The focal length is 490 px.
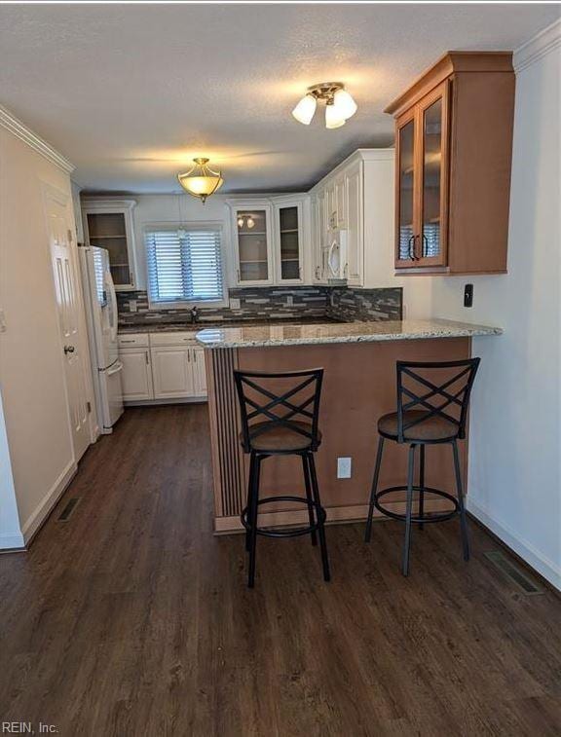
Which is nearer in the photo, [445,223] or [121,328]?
[445,223]

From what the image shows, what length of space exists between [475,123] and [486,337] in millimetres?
1048

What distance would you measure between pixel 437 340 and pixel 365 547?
1.19 m

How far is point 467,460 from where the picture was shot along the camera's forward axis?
2.89 m

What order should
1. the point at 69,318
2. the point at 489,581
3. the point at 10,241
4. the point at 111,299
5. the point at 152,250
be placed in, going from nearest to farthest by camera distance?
the point at 489,581 → the point at 10,241 → the point at 69,318 → the point at 111,299 → the point at 152,250

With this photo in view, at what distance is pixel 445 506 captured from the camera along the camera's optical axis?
293cm

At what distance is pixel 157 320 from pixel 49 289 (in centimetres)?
243

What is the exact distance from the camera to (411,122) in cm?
272

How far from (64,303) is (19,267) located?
86cm

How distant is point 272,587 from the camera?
2273mm

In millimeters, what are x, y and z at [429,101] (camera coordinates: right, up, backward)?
(745, 1339, -2479)

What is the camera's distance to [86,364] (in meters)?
4.23

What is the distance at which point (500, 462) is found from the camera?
2.58m

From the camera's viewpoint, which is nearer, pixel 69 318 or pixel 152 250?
pixel 69 318

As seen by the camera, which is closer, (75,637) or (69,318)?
(75,637)

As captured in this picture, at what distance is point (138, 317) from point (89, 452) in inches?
80.9

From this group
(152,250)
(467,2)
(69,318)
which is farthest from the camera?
(152,250)

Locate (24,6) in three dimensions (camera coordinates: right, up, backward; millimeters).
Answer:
(-874, 1239, -1688)

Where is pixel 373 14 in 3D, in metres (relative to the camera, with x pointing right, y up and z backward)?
(0.35, 1.32, -1.84)

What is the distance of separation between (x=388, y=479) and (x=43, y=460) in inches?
82.6

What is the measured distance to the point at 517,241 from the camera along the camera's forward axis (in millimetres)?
2322

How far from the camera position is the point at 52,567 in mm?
2498

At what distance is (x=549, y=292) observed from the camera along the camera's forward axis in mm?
2109
